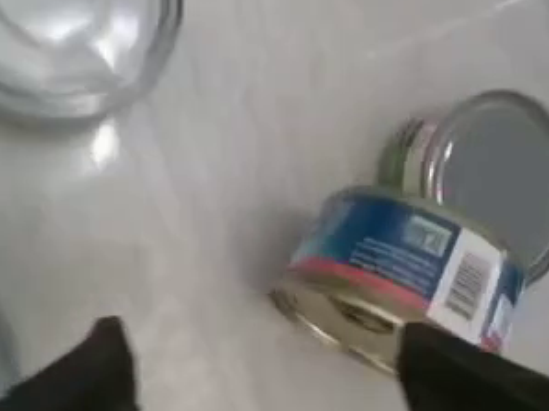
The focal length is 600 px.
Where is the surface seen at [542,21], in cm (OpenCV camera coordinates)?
(13.1, -9.0, 30.9)

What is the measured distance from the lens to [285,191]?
24.3 cm

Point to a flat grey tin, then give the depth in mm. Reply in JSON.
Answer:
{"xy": [507, 175], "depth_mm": 243}

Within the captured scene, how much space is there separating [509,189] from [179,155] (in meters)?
0.131

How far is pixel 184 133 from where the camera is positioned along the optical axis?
22.7cm

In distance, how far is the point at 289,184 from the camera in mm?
244

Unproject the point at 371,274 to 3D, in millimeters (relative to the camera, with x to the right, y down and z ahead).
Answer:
(27, 20, 168)

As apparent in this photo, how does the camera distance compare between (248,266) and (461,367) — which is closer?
(461,367)

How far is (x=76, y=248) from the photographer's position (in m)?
0.207

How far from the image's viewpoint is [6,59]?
0.200 m

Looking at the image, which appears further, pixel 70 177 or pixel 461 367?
pixel 70 177

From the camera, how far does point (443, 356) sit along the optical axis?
91mm

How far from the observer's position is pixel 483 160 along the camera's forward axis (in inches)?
9.42

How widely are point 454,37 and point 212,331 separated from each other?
17.5 cm

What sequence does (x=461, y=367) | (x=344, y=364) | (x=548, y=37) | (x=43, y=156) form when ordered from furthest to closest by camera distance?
(x=548, y=37) > (x=344, y=364) > (x=43, y=156) > (x=461, y=367)

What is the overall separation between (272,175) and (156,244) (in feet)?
0.182

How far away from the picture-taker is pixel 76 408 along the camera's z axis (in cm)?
6.7

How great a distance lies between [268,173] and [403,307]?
95mm
